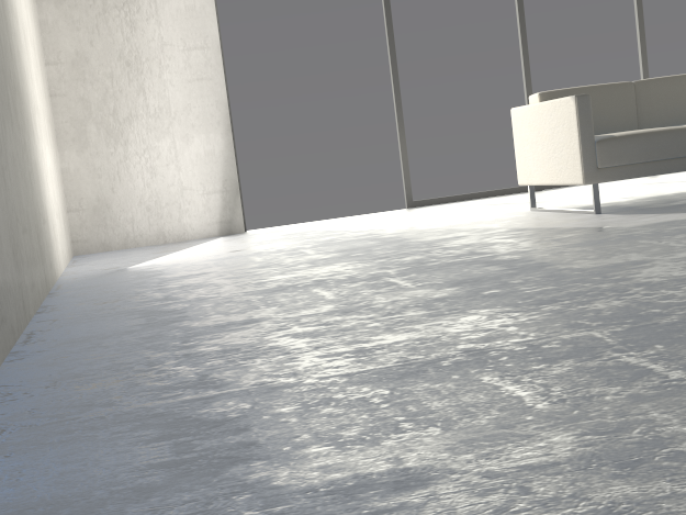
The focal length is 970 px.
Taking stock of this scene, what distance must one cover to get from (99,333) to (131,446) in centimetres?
136

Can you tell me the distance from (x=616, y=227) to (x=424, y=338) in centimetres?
215

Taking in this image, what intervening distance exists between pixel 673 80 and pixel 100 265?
11.1ft

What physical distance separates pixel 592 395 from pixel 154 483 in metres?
0.70

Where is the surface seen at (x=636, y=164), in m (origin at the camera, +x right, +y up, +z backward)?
(1.44, 0.46, -4.90)

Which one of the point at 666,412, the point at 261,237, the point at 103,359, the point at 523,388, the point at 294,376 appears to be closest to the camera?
the point at 666,412

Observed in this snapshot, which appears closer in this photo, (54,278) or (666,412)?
(666,412)

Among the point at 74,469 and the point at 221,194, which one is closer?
the point at 74,469

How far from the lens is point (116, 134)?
21.7 feet

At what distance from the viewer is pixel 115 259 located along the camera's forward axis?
5.80m

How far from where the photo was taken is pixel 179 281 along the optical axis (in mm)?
4088

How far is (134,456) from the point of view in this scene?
5.00 ft

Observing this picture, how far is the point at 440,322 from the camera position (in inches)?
94.4

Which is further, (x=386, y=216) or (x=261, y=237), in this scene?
(x=386, y=216)

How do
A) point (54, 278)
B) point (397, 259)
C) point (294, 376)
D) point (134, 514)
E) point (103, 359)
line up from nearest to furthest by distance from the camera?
point (134, 514) → point (294, 376) → point (103, 359) → point (397, 259) → point (54, 278)

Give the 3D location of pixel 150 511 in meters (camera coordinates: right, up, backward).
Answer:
(-0.25, -0.33, -1.26)

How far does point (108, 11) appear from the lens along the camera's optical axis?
6542 mm

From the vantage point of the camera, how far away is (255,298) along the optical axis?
3.26m

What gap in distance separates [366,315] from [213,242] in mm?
3778

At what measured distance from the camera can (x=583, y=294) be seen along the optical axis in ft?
8.37

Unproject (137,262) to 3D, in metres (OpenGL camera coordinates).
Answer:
(-1.14, -0.03, -5.35)

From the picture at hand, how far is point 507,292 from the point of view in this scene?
8.97ft

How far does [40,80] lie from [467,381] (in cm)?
465
